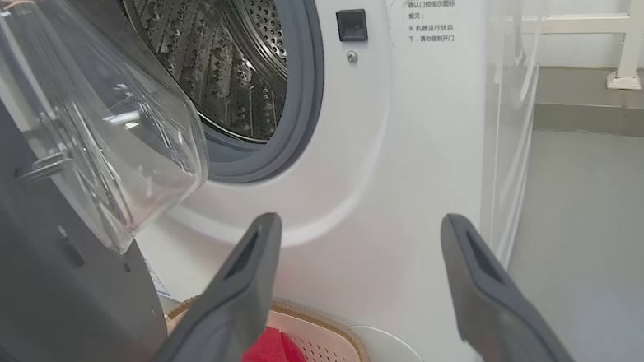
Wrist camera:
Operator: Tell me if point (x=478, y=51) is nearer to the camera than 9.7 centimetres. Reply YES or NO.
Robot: NO
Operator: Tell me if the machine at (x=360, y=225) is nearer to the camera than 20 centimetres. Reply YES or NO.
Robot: NO
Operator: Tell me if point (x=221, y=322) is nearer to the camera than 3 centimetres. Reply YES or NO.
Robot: NO
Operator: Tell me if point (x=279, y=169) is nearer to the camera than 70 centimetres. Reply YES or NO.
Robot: YES
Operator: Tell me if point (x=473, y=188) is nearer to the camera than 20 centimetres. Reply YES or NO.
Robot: NO
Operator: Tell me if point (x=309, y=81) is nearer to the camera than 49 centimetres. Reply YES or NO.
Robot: YES
